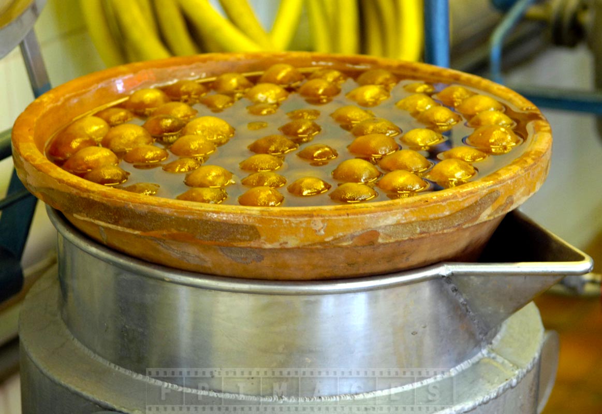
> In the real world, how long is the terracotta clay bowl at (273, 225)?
about 41.7 centimetres
